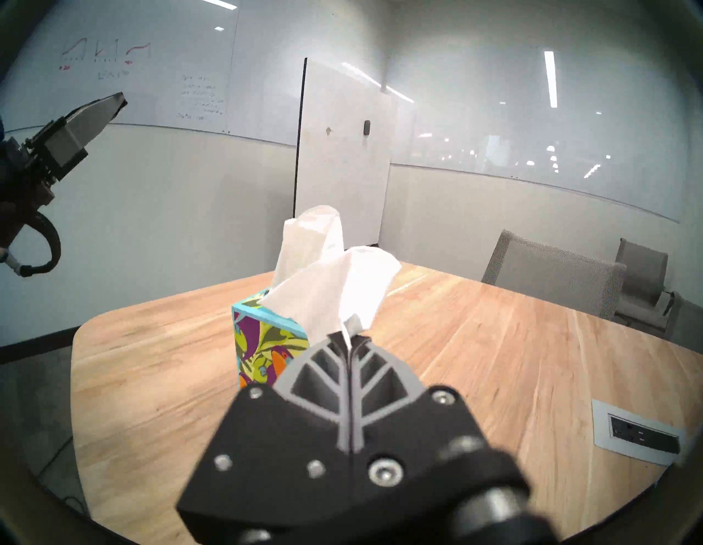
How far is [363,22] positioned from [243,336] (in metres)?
3.149

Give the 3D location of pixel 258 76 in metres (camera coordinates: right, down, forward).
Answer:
(-0.633, -1.332, 1.730)

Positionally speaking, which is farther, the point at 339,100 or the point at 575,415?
the point at 339,100

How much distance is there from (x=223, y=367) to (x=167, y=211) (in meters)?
1.596

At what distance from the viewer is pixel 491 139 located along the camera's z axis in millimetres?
2283

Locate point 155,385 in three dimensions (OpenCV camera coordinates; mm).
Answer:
(-257, 161, 317)

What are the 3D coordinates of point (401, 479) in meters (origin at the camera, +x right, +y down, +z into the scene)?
(0.011, 0.044, 0.049)

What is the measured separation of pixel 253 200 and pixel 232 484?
7.123 feet

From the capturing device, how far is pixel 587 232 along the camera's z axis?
1.928 metres

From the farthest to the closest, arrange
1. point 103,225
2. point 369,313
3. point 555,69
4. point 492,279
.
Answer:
1. point 555,69
2. point 103,225
3. point 492,279
4. point 369,313

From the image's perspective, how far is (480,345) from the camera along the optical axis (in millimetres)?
510

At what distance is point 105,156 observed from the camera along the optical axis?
119.1 cm

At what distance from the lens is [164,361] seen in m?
0.363

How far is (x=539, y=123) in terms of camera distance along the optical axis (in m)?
2.006

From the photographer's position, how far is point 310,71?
1.732 m

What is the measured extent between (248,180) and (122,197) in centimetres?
85.0

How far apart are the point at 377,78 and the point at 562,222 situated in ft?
7.601

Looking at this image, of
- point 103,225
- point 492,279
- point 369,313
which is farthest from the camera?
point 103,225

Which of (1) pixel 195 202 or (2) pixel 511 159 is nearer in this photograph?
(1) pixel 195 202

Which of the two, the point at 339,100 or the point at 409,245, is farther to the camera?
the point at 409,245

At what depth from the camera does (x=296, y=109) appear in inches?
81.02

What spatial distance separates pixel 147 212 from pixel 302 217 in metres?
1.715

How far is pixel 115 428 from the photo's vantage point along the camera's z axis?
0.783 ft
